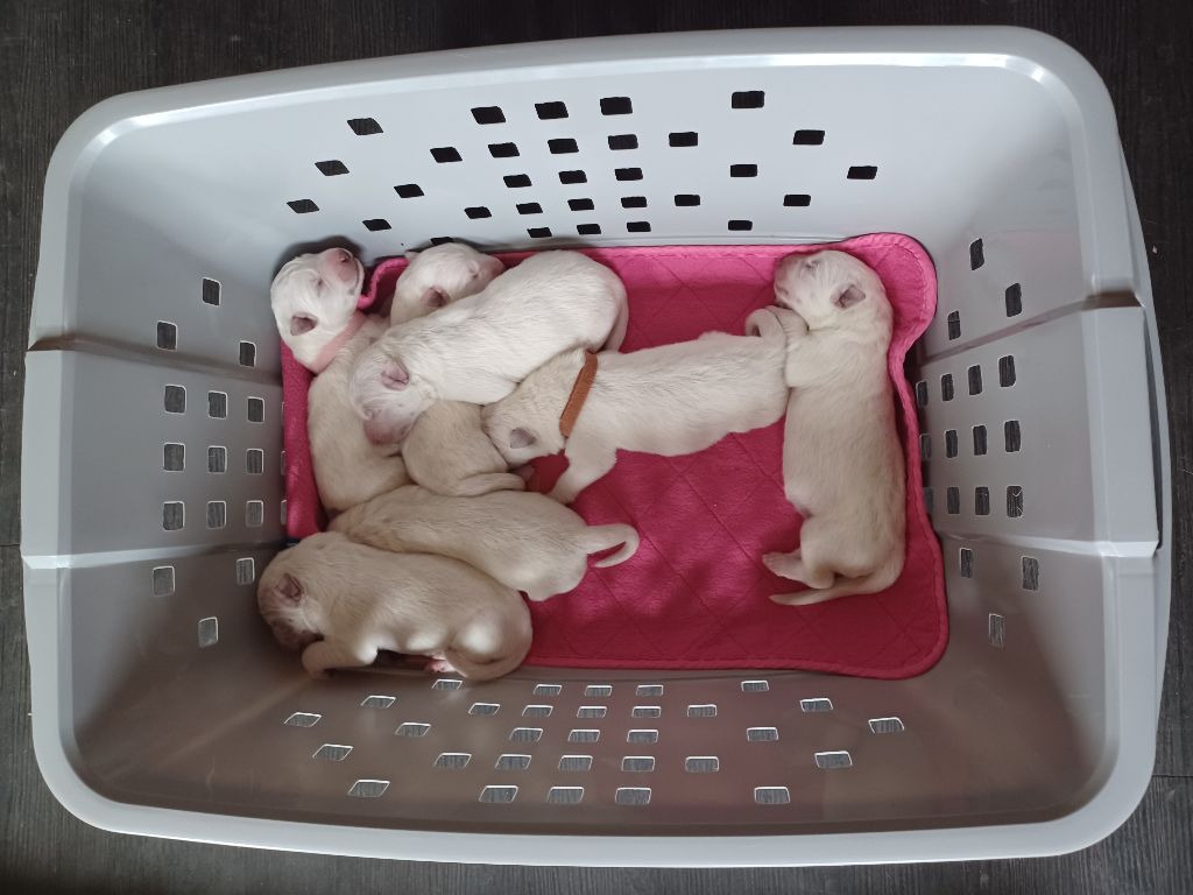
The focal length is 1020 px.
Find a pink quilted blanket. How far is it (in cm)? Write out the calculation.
Pixel: (712, 501)
Endpoints: (283, 358), (941, 573)
Apparent size = √((941 − 283)² + (573 − 358)²) = 692 px
Actual size ≈ 52.1 cm
Distance from the camera = focal length × actual size ÷ apparent size = 1020 × 52.1 ÷ 692 = 76.8 cm
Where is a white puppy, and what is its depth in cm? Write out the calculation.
Pixel: (840, 430)
Endpoints: (831, 251), (845, 594)
Apparent size = √((845 − 831)² + (594 − 251)²) = 343 px
Actual size ≈ 24.1 cm
Distance from the camera = focal length × actual size ÷ apparent size = 1020 × 24.1 ÷ 343 = 71.7 cm
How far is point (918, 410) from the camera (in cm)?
76.0
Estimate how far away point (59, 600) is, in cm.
58.1
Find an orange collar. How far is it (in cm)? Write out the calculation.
Pixel: (578, 395)
Endpoints: (563, 436), (593, 352)
Apparent size = √((593 − 563)² + (436 − 352)²) = 89 px
Actual size ≈ 6.3 cm
Distance from the camera = focal length × actual size ÷ apparent size = 1020 × 6.3 ÷ 89 = 72.2 cm
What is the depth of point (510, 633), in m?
0.712
